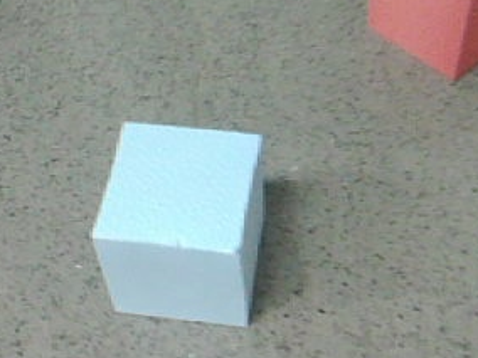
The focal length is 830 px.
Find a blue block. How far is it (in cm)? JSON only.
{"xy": [175, 234], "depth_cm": 31.7}
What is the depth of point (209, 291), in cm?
33.9
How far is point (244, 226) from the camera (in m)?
0.32
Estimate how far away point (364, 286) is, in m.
0.37
